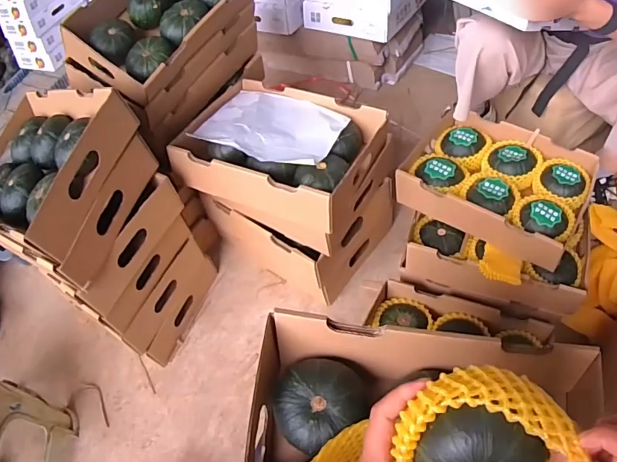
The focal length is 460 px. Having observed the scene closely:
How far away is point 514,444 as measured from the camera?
24.0 cm

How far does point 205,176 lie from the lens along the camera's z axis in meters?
0.802

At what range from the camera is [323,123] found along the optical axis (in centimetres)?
83.4

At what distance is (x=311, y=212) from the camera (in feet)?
2.406

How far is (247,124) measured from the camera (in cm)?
84.8

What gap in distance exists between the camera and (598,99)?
0.829 metres

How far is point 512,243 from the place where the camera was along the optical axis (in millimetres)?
754

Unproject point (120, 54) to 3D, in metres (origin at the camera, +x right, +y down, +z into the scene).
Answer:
(-0.362, -0.307, 0.738)

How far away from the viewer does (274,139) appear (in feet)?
2.679

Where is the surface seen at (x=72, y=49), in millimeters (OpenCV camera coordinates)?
(-491, -341, 762)

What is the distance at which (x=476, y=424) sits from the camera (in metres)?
0.249

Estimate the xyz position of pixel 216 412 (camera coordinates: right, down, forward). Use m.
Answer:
(-0.201, 0.347, 0.852)
